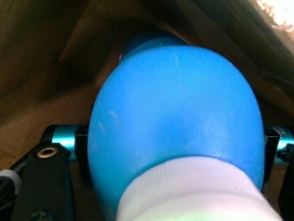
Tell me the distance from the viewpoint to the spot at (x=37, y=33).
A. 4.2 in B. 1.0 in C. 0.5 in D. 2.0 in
A
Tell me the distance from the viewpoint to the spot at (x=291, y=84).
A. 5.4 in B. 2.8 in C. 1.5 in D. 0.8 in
B
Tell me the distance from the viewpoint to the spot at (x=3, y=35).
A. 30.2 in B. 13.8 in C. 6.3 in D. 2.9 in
D
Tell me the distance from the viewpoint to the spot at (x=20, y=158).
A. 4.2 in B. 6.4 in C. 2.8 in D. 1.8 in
C
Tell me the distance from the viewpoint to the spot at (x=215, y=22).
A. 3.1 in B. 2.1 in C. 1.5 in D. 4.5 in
A
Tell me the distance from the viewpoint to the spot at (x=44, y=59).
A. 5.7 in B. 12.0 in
A
